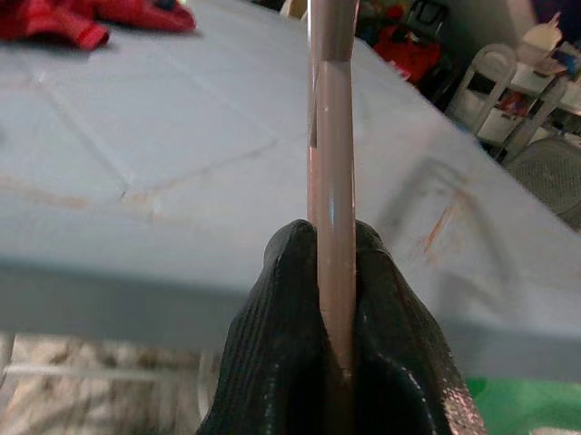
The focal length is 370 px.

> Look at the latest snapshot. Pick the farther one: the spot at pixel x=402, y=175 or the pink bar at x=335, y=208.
spot at pixel x=402, y=175
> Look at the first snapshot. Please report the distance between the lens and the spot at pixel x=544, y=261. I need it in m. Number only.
0.224
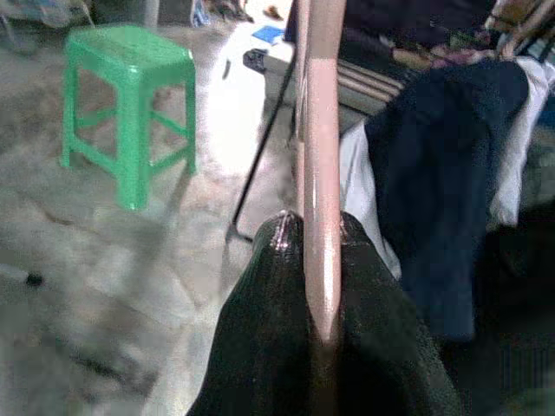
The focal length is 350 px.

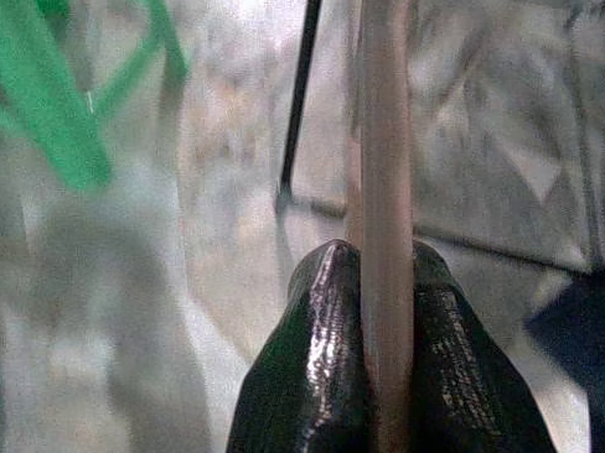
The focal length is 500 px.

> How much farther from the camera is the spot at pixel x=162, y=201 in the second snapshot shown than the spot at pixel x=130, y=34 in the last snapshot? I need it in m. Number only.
0.183
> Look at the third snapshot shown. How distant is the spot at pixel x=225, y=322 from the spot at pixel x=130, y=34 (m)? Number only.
0.555
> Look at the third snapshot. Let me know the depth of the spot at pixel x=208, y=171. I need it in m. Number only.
0.815
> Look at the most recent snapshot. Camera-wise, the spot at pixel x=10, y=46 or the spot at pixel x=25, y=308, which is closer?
spot at pixel x=10, y=46
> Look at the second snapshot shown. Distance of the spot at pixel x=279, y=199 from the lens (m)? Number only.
1.256
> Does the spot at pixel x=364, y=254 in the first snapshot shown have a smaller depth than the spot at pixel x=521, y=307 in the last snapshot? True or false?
True.
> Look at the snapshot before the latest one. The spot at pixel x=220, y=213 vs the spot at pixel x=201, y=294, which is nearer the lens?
spot at pixel x=201, y=294
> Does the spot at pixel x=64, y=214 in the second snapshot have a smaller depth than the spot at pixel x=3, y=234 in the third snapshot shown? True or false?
False.
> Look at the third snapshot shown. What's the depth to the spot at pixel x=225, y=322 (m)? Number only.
0.718
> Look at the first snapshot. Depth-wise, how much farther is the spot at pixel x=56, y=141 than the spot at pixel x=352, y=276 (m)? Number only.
0.094
